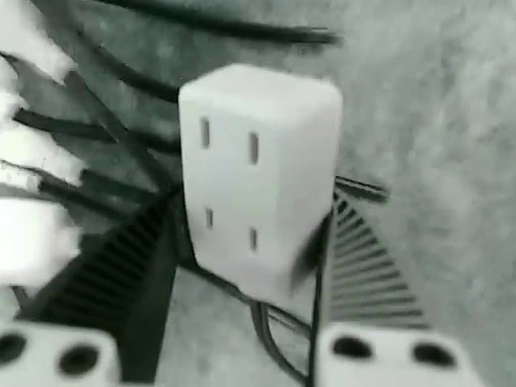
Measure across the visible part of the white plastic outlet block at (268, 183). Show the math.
True size ≈ 3.8 cm
Edge pixels: (183, 174), (331, 191)
Size in the image = √((331 − 183)² + (191 − 174)²) = 149 px
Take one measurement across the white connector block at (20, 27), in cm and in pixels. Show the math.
True size ≈ 2.0 cm
Edge pixels: (7, 53), (33, 6)
Size in the image = √((33 − 7)² + (53 − 6)²) = 54 px
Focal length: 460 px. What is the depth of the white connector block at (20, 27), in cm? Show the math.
Distance from the camera = focal length × true size ÷ size in the image = 460 × 2.0 ÷ 54 = 17.0 cm
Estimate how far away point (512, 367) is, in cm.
17.4
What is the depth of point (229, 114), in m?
0.103
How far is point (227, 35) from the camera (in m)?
0.151
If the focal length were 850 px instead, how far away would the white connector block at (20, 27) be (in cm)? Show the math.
Distance from the camera = focal length × true size ÷ size in the image = 850 × 2.0 ÷ 54 = 31.5 cm
